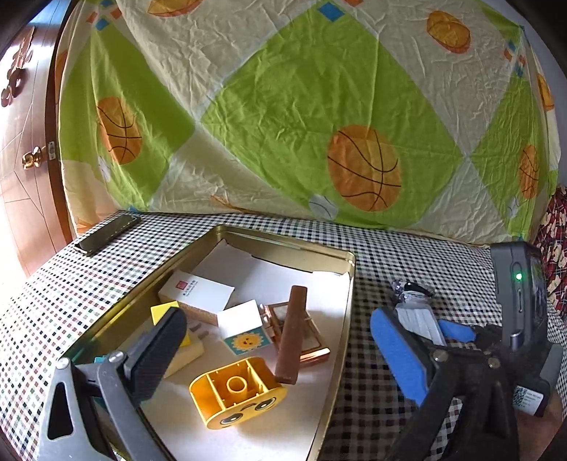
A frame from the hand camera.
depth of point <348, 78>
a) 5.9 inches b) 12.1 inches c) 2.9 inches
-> b
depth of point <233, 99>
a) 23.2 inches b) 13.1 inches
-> b
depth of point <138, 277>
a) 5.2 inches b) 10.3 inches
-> b
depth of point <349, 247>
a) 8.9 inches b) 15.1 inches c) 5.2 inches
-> b
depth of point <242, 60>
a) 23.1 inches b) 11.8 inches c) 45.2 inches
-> b
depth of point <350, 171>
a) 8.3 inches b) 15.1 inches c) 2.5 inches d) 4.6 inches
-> b
